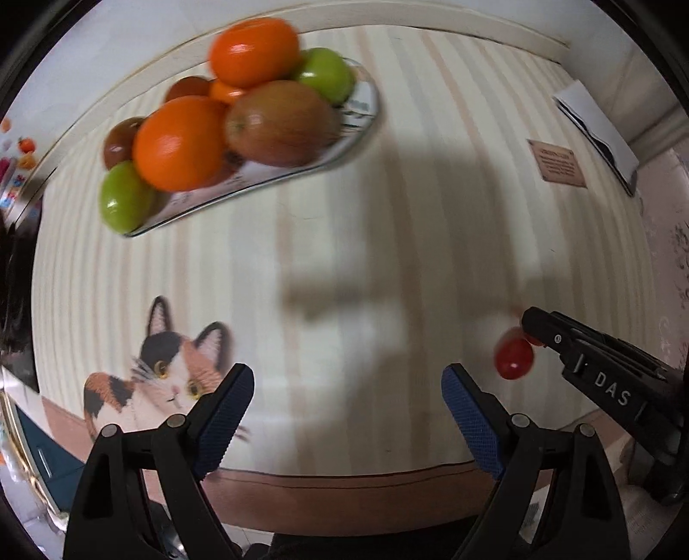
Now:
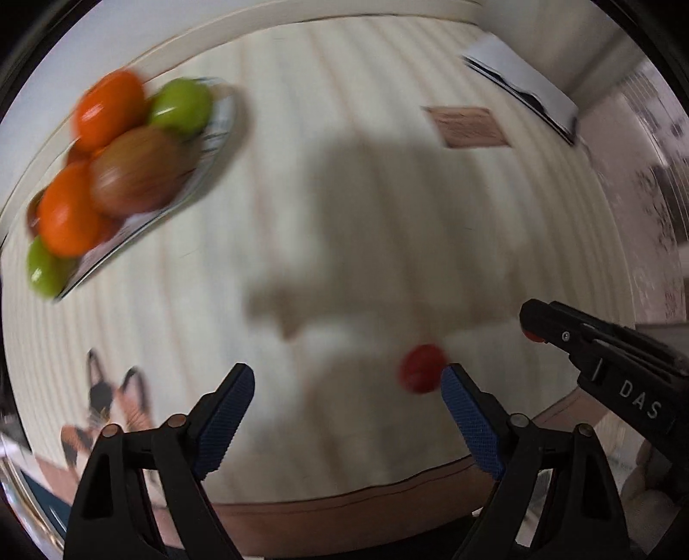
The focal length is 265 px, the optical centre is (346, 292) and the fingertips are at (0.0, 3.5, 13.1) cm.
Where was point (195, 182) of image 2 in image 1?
[335, 152]
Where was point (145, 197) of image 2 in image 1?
[288, 150]
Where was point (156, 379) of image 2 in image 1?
[246, 339]
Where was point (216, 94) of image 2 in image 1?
[359, 76]
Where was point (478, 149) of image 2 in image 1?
[563, 186]
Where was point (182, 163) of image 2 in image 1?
[335, 131]
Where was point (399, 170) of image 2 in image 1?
[509, 191]
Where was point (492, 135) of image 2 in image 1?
[574, 176]
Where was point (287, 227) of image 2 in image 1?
[420, 218]
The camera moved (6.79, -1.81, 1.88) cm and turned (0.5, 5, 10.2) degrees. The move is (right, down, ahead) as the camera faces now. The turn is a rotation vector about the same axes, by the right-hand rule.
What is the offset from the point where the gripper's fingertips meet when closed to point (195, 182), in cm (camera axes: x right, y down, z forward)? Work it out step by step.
In image 1: (335, 152)
Lens distortion: too large to triangulate
Depth ~ 14.9 cm
Right of the camera ~ -10.3 cm
Down from the camera ~ -7.5 cm
From the fingertips = (right, down, depth) - fingertips = (-10.3, -7.5, 14.9) - (0.0, 3.5, 13.1) = (-10.3, -11.0, 1.8) cm
Is that point where the fingertips would close? no
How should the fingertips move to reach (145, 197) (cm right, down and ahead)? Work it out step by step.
In image 1: (288, 150)
Lens distortion: too large to triangulate
Depth ~ 12.0 cm
Right of the camera ~ -12.4 cm
Down from the camera ~ -5.8 cm
From the fingertips = (right, down, depth) - fingertips = (-12.4, -5.8, 12.0) - (0.0, 3.5, 13.1) = (-12.4, -9.3, -1.1) cm
Is that point where the fingertips would close? no
